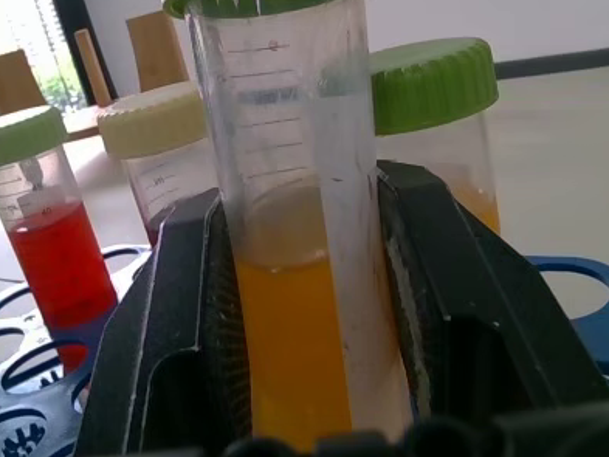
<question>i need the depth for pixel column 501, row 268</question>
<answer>around 7.2 cm</answer>
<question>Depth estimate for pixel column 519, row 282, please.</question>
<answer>around 7.1 cm</answer>
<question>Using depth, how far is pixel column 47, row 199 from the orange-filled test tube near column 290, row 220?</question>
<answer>around 14.6 cm</answer>
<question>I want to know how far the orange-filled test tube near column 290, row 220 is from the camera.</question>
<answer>around 8.5 cm</answer>
